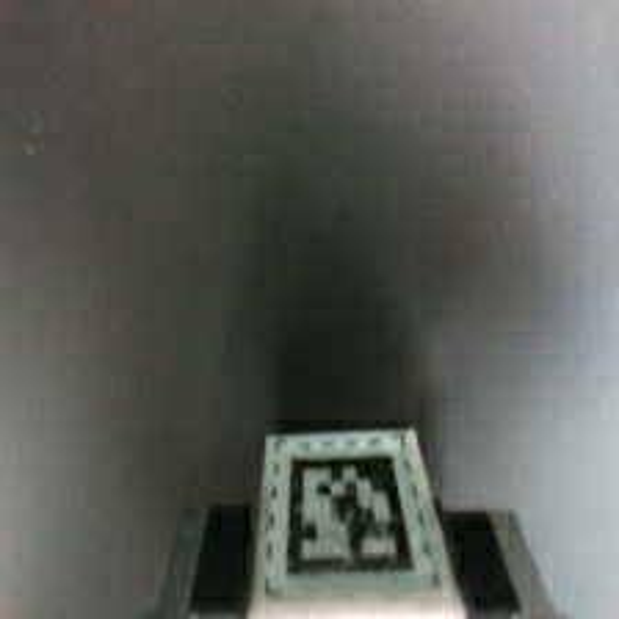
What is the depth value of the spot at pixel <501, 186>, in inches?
3.2 inches
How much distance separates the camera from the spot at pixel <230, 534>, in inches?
2.9 inches
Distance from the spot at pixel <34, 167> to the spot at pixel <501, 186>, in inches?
3.5 inches
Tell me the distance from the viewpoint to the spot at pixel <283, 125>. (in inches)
3.2 inches
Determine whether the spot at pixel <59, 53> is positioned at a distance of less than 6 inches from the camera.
Yes
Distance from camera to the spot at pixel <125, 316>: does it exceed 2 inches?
Yes
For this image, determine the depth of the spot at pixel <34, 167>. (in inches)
3.3 inches
